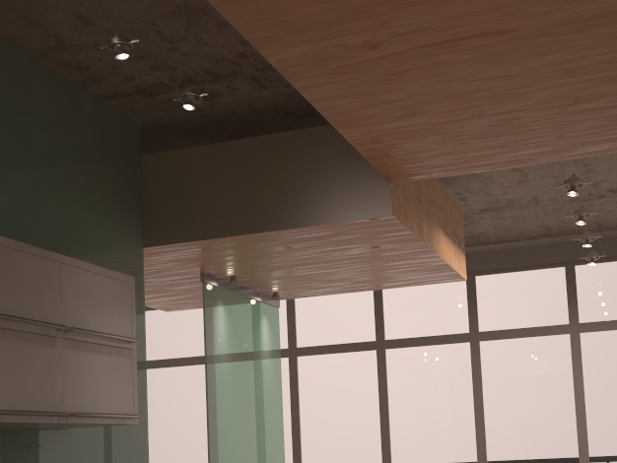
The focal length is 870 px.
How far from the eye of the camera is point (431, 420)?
888 centimetres

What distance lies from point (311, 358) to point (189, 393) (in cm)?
154

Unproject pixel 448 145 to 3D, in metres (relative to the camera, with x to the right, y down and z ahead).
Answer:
(0.68, -0.41, 4.28)

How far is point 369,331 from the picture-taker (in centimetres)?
934

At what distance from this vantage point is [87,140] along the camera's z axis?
196 inches

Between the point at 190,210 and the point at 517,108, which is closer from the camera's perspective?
the point at 517,108

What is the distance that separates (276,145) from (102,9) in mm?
1319

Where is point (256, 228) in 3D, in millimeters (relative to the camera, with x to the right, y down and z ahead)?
(-296, -15, 5108)

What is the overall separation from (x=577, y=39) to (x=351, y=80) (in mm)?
863

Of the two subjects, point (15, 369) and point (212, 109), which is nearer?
point (15, 369)

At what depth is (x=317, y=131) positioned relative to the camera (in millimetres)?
5098

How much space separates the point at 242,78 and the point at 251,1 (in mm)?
2045

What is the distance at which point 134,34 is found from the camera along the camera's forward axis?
4.46 metres

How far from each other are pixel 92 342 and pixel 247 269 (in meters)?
2.10

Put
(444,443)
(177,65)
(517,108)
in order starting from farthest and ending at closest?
(444,443) > (177,65) > (517,108)

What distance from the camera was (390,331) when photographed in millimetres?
9250

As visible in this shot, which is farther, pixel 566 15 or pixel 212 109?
pixel 212 109

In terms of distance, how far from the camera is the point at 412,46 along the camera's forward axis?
3258mm

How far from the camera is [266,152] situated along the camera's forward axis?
204 inches

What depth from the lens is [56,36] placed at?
4.46m

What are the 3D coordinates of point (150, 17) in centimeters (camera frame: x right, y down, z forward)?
(-73, -98, 429)

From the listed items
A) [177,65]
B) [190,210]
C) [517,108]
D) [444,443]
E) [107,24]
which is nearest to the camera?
[517,108]

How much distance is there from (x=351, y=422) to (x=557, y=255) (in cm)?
278
